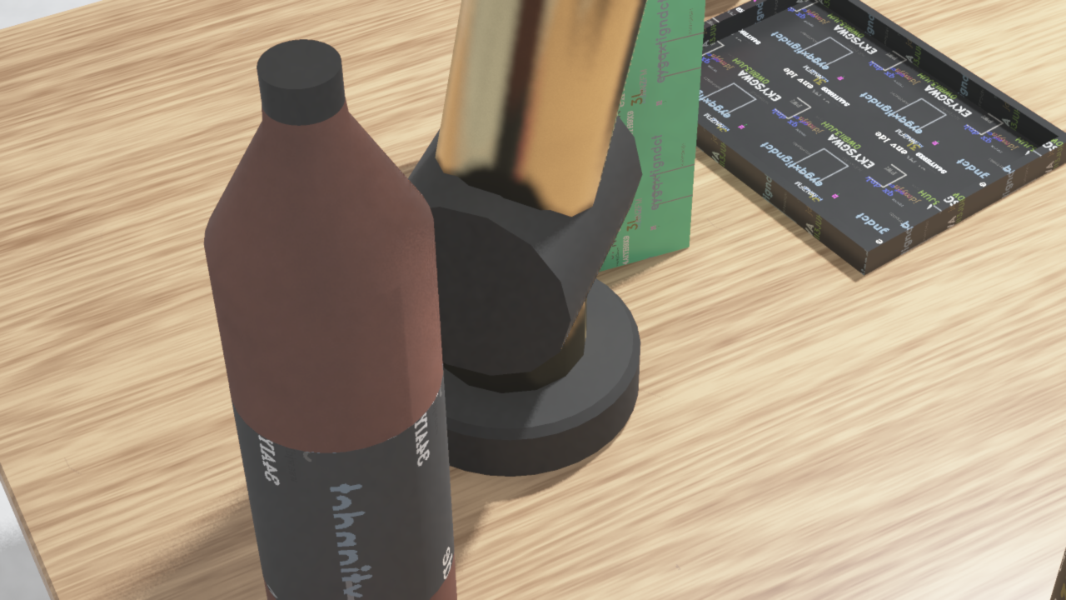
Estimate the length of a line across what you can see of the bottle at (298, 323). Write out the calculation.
Actual span ≈ 8.5 cm
Endpoints: (219, 329), (439, 315)
Span in pixels = √((439 − 219)² + (329 − 315)²) = 220 px
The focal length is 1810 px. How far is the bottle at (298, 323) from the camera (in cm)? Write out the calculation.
Depth = focal length × actual span / span in pixels = 1810 × 8.5 / 220 = 69.9 cm
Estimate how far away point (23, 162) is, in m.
1.10
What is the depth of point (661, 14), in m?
0.92
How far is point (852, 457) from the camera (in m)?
0.92
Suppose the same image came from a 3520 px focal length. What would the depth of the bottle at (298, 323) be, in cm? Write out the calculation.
Depth = focal length × actual span / span in pixels = 3520 × 8.5 / 220 = 136.0 cm
